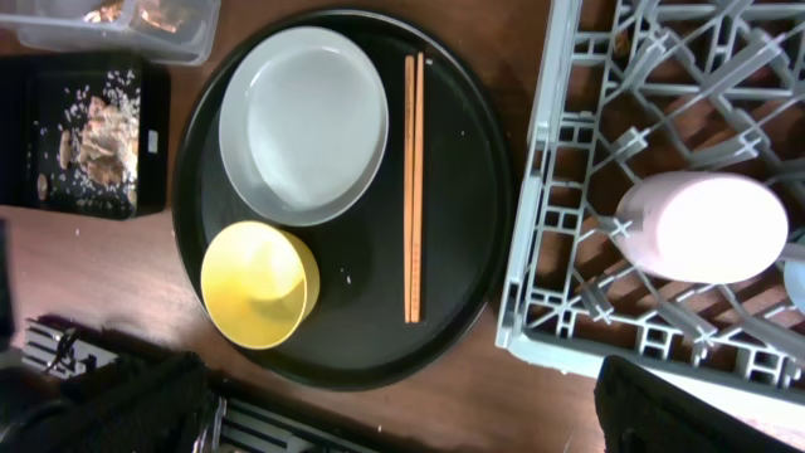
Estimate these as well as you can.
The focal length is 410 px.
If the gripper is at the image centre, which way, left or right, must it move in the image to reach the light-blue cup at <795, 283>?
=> right
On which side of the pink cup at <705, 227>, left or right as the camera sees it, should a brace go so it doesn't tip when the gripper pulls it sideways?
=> left
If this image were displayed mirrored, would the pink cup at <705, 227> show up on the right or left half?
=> left
